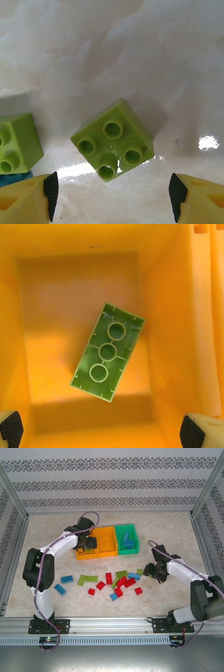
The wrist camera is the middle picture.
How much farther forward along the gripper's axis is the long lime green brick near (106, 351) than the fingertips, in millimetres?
58
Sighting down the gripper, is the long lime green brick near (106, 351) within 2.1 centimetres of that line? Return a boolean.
True
